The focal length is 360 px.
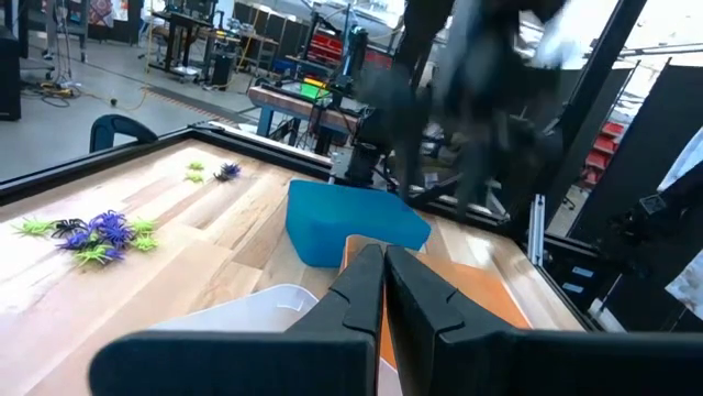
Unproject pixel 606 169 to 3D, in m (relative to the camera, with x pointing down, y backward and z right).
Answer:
(-0.237, -2.698, 1.938)

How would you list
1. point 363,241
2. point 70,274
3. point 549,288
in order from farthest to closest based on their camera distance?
point 549,288, point 363,241, point 70,274

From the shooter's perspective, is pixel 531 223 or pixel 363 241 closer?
pixel 363 241

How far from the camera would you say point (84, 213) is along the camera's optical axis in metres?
0.401

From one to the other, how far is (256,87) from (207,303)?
5.557ft

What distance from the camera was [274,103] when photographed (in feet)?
5.836

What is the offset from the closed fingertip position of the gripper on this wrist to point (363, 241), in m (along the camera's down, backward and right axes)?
(0.027, -0.299, 0.001)

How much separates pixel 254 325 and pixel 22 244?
9.93 inches

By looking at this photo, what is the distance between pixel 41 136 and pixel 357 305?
3.386m

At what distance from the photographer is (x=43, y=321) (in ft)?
0.873

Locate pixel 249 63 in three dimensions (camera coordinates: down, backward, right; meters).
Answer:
(-1.862, -4.801, -1.406)

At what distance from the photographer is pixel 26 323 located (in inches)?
10.24

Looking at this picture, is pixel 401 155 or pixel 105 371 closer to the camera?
pixel 105 371

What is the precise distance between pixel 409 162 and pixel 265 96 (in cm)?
162.5

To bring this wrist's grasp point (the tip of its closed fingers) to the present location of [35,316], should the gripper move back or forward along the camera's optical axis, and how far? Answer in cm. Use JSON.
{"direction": "forward", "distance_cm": 15.8}

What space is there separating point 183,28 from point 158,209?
18.106 ft

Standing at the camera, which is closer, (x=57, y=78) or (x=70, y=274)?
(x=70, y=274)

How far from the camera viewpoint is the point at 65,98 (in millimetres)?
3433

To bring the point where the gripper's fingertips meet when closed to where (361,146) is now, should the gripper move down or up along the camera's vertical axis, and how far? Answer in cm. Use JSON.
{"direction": "up", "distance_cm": 13.1}

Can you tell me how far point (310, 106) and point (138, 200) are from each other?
1.451 meters

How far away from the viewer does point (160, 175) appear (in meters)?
0.553

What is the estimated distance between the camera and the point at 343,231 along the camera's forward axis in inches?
17.14

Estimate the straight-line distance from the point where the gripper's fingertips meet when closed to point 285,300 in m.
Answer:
0.194

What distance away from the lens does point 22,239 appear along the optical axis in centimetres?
33.6

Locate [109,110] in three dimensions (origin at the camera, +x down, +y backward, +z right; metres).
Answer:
(-0.883, -3.448, -2.392)

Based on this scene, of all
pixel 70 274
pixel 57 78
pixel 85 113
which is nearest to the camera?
pixel 70 274

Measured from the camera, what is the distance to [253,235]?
1.551ft
